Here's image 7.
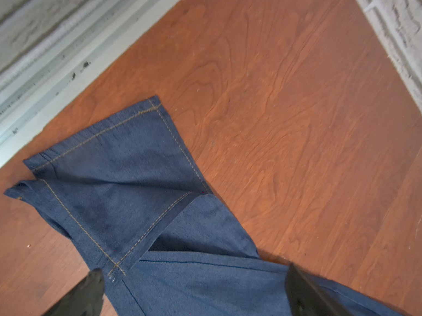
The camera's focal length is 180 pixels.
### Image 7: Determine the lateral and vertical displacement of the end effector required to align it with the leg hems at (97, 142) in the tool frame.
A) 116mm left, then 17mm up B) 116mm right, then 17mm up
A)

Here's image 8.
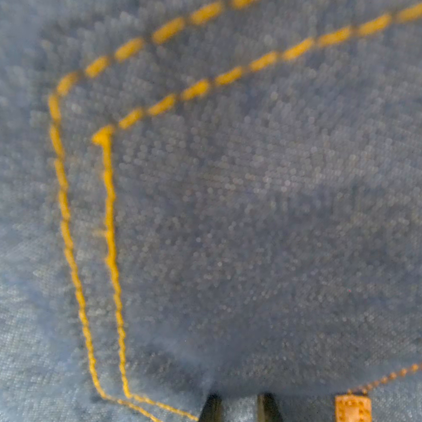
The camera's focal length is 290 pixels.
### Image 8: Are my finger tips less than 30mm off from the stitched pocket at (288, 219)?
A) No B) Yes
A)

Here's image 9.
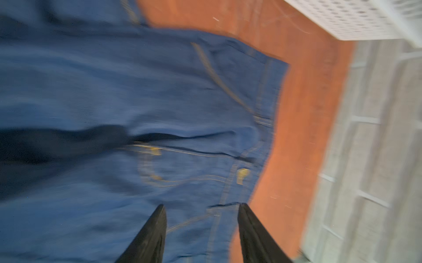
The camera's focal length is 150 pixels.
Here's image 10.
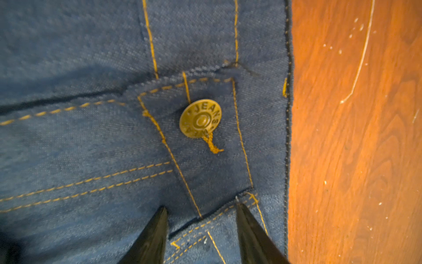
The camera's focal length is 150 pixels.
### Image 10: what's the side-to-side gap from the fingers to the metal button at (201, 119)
1mm left

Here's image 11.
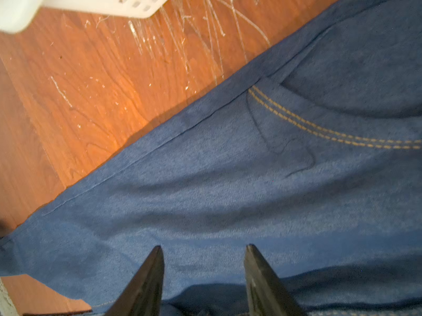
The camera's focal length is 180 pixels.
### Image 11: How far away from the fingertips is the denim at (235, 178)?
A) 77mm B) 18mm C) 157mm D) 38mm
A)

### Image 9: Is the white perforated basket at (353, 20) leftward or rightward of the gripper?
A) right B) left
A)

